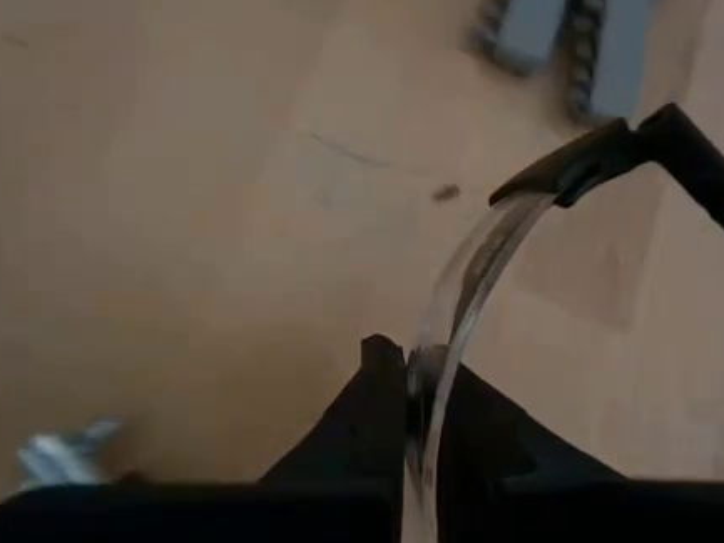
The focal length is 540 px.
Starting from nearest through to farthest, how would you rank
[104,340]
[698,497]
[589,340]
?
1. [698,497]
2. [104,340]
3. [589,340]

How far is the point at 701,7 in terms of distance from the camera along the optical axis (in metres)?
0.221

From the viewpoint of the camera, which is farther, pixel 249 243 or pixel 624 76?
pixel 624 76

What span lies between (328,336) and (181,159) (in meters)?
0.071

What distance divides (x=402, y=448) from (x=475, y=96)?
6.10 inches

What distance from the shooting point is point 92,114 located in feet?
0.529

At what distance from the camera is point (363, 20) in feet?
0.613

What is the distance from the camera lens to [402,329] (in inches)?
6.73

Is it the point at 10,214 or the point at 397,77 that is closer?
the point at 10,214

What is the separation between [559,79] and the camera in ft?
0.656

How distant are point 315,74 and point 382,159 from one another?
3.6 centimetres

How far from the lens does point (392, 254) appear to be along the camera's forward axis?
0.572 feet

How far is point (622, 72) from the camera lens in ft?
0.624

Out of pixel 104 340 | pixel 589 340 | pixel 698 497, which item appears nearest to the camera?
pixel 698 497

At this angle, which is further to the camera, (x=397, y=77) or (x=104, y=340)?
(x=397, y=77)

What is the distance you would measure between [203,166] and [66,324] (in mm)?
61

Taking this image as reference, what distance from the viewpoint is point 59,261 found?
0.152 metres

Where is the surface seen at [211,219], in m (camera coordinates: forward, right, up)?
(0.164, -0.046, 0.016)

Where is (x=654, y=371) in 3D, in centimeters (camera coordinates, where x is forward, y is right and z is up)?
(18.8, 10.2, -3.5)

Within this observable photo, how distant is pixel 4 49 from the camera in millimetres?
159

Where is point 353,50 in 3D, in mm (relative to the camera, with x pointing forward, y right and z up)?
(184, -3, 75)

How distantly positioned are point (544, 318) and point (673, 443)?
0.063 m

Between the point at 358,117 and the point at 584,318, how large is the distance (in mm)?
102
